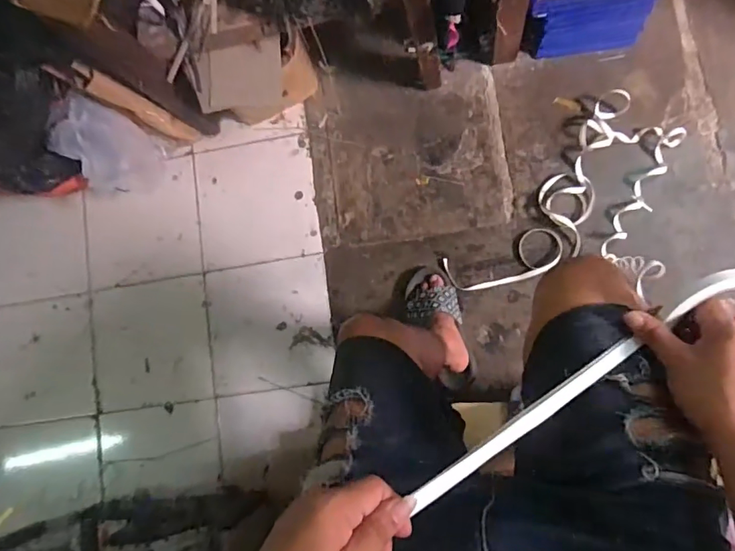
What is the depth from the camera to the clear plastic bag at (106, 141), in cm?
104.5
